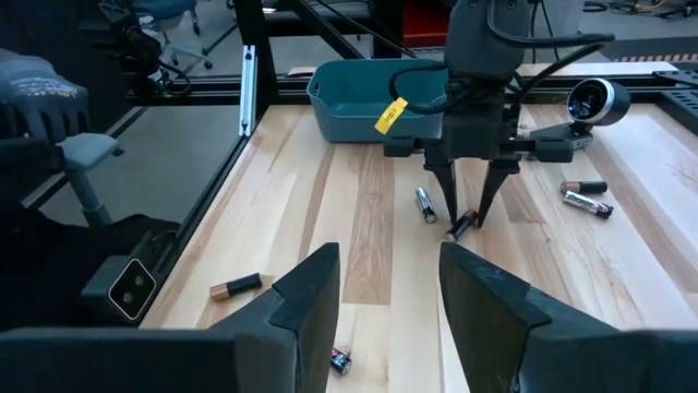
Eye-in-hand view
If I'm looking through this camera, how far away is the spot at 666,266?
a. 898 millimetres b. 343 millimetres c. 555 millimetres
b

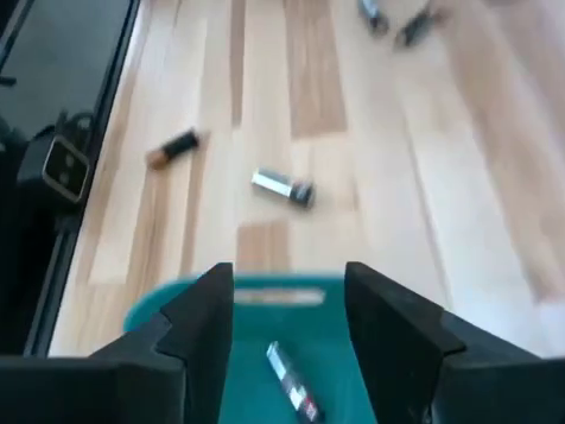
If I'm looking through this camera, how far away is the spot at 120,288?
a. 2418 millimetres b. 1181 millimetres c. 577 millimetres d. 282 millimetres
d

